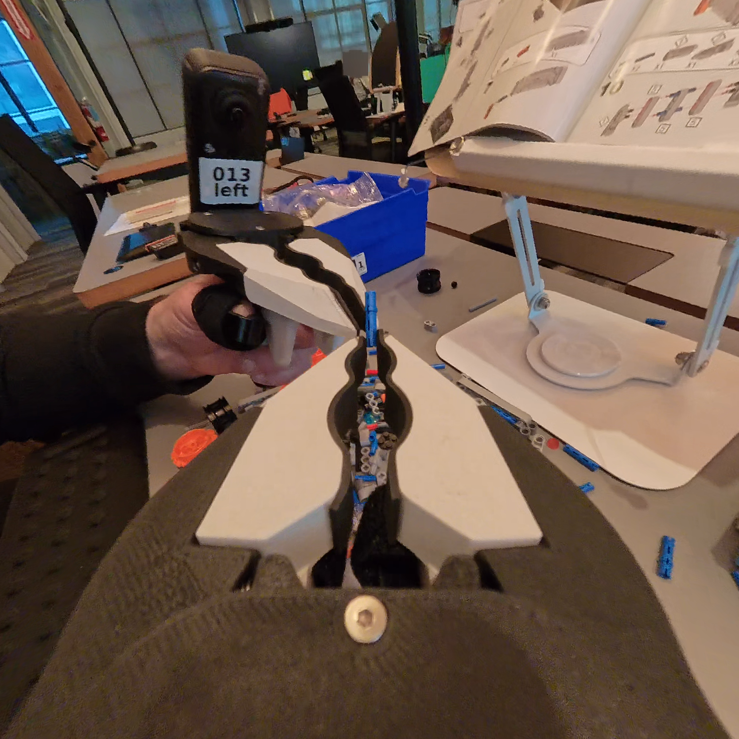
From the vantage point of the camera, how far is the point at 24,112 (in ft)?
14.65

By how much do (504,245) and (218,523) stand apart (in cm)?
55.9

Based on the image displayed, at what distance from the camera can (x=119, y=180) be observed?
1515 mm

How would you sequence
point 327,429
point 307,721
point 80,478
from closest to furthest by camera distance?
point 307,721 → point 327,429 → point 80,478

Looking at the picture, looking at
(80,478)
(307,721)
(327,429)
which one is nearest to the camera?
(307,721)

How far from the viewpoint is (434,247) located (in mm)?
568

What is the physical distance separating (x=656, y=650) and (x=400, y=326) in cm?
37.7

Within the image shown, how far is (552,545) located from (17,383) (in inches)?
16.18

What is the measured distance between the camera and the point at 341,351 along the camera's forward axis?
11.9 cm

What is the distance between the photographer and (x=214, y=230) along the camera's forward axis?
0.674 feet

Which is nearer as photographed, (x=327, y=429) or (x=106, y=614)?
(x=106, y=614)

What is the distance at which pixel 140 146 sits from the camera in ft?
7.13

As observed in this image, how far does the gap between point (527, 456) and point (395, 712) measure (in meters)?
0.06

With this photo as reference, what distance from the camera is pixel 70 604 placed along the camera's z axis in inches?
8.43

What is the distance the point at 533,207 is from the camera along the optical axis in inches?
24.58

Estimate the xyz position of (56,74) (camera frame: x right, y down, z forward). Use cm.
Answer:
(-294.6, -278.0, 340.8)

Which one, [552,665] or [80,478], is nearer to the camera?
[552,665]

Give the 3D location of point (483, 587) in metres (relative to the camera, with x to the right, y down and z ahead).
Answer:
(0.019, 0.036, 0.058)

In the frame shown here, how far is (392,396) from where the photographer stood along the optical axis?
0.10m

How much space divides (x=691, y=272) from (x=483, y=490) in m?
0.48

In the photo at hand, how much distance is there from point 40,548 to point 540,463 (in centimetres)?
33.2

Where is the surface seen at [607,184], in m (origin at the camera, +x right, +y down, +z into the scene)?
(0.125, -0.097, 0.187)

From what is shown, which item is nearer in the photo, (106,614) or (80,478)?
(106,614)
